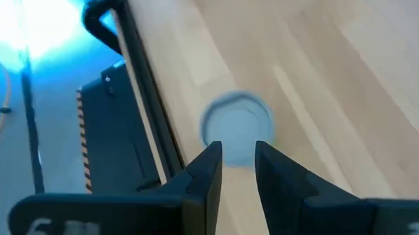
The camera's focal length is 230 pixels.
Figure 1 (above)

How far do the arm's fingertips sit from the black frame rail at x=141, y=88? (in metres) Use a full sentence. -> From the end effector fingertips to the black frame rail at x=141, y=88 it is 0.231 metres.
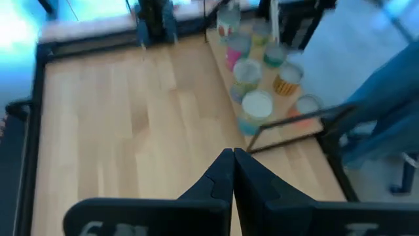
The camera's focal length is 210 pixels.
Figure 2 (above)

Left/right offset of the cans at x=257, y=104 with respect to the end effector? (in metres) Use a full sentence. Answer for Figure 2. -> In the left-right direction, the cans at x=257, y=104 is displaced from the claw by 0.085 metres to the right.
